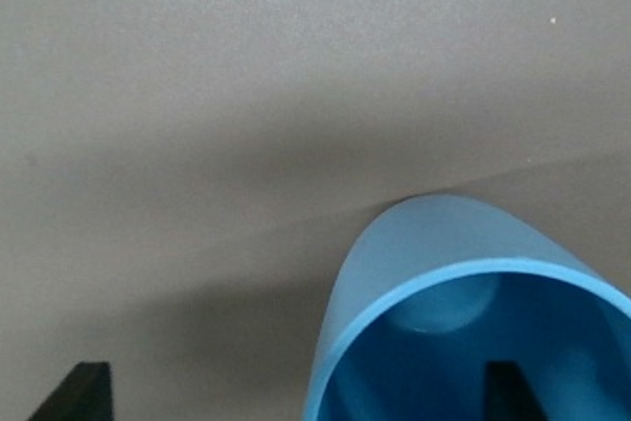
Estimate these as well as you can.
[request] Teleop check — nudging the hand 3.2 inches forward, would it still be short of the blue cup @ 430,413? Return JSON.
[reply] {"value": false}
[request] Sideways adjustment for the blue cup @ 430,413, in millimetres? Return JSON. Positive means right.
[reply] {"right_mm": 38}
